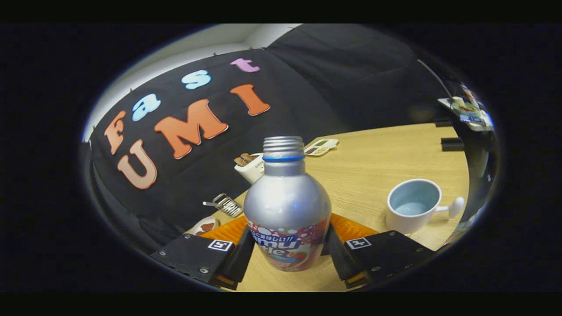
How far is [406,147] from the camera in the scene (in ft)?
0.878

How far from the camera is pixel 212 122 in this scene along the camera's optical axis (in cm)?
57.2

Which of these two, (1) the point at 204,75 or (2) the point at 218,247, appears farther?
(1) the point at 204,75

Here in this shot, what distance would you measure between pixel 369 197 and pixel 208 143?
640 millimetres

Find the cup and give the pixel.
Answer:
(413, 205)

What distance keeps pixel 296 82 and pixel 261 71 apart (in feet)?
0.670

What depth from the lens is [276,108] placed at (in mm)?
661

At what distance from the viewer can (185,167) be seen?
1.838 feet

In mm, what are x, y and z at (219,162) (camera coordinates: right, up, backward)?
(-292, 6, -613)

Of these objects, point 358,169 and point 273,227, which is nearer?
point 273,227

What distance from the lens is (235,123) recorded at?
1.992ft

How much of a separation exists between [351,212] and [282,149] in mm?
225

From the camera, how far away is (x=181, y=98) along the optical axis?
509mm

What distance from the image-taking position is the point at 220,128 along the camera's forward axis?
23.11 inches

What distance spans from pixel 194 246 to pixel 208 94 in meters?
0.719

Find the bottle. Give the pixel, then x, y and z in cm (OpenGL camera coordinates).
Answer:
[287, 206], at (0.2, -3.0, -8.3)

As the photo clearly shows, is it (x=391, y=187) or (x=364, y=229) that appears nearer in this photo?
(x=364, y=229)

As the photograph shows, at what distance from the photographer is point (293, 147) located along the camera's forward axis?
0.094m

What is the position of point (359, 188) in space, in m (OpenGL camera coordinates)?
(0.163, -0.062, -0.275)
